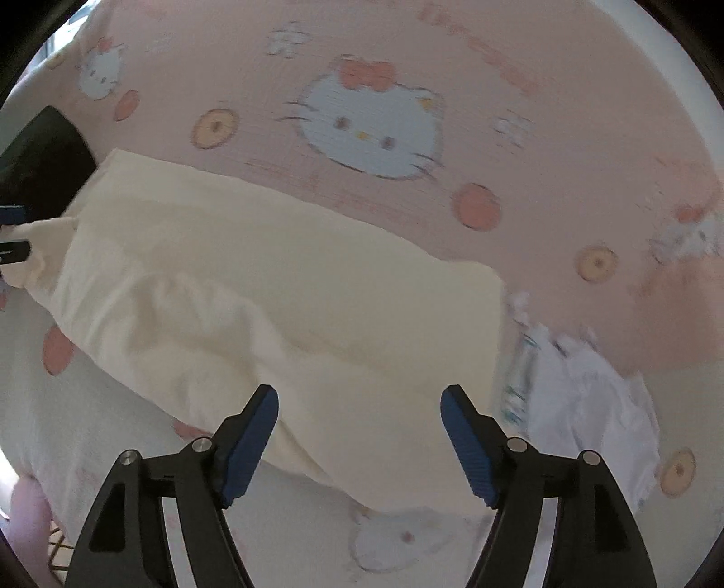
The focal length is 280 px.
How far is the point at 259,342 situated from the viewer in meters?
0.236

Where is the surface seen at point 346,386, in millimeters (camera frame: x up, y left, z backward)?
(-67, 13, -239)

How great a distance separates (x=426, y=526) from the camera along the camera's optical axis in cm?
20.7

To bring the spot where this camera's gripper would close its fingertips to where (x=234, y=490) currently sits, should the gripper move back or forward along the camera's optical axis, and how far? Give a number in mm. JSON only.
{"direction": "back", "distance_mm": 67}

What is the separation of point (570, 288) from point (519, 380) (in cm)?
15.5

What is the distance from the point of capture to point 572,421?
28.8 cm

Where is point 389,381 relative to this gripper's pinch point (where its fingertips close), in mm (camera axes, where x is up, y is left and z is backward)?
(-30, -26, -122)

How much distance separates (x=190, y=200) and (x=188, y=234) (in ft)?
0.151

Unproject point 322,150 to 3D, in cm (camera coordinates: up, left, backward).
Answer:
(20.8, 5.0, -32.1)

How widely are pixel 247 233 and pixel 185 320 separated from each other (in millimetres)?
112

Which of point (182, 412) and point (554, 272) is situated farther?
point (554, 272)

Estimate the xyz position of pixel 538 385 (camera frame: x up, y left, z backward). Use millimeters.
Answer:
(-99, -231, -299)

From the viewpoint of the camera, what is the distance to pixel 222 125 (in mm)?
273

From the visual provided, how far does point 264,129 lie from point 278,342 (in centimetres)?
27.4

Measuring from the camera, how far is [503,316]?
318 mm

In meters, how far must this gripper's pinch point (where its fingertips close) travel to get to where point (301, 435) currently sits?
0.118

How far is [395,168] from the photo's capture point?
331 millimetres

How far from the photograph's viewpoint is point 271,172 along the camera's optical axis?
11.82 inches

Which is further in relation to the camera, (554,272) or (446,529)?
(554,272)

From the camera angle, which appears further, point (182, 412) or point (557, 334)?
point (557, 334)

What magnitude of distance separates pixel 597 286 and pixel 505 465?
0.407m

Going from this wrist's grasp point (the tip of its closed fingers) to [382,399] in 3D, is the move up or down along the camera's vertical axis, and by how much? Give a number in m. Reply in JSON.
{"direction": "down", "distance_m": 0.044}

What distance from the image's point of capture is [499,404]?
0.906 feet

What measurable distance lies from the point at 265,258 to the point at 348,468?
0.213 m

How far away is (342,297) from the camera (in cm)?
27.6
